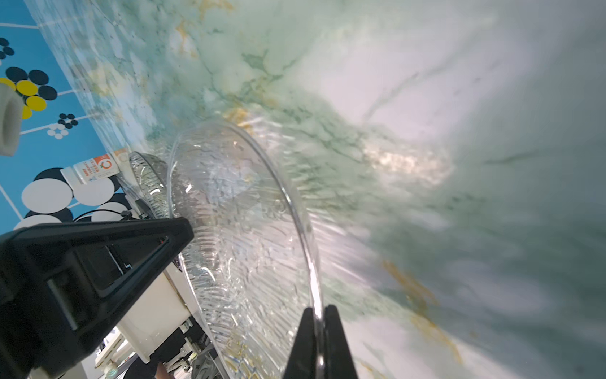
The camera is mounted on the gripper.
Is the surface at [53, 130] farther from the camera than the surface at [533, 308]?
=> Yes
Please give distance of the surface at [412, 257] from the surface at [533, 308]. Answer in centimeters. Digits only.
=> 3.1
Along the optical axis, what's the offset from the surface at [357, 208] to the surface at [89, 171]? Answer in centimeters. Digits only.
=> 42.2
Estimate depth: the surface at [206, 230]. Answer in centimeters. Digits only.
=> 17.8
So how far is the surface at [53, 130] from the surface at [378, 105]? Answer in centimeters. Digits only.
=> 77.2
